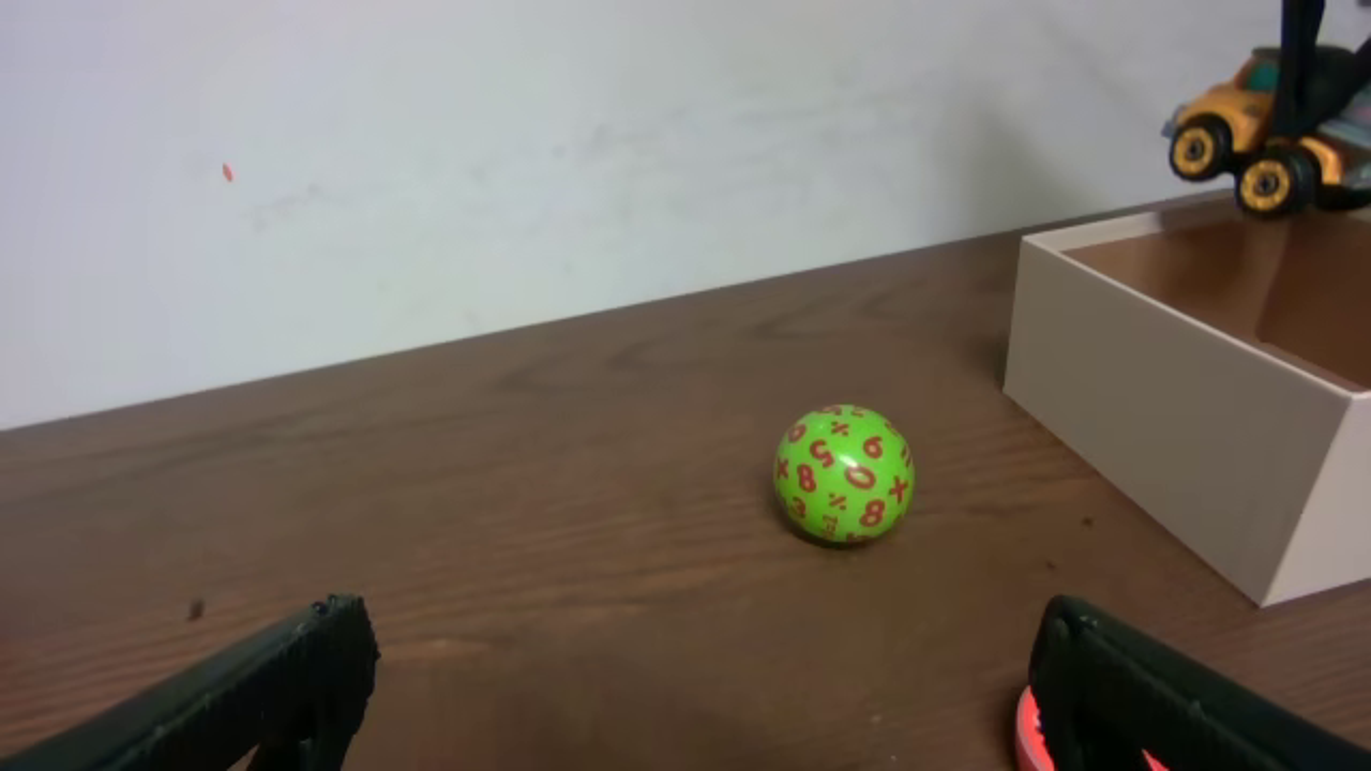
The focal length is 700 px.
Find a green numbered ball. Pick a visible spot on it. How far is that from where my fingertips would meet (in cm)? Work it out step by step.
Where the fingertips would meet: pixel (683, 633), depth ~ 9.5 cm
Green numbered ball: pixel (845, 461), depth ~ 30.9 cm
Forward = object depth - fingertip depth = 30.9 - 9.5 = 21.4 cm
Right of the fingertips ~ 6.9 cm
Down from the fingertips ~ -0.1 cm
Distance = sqrt(forward**2 + right**2 + down**2) = sqrt(21.4**2 + 6.9**2 + (-0.1)**2) = 22.5 cm
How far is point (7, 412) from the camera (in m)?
0.561
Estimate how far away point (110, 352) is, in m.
0.552
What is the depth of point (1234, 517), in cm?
28.5
